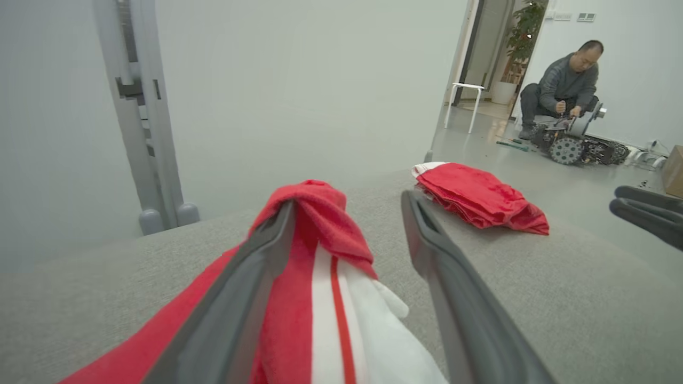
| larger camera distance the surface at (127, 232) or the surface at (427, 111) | the surface at (427, 111) |
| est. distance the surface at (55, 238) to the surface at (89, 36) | 36.4 centimeters |
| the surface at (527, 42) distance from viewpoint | 366.0 centimeters |
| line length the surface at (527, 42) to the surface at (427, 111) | 401.3 centimeters |
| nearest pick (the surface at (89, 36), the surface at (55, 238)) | the surface at (89, 36) |
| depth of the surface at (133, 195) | 50.9 centimeters |
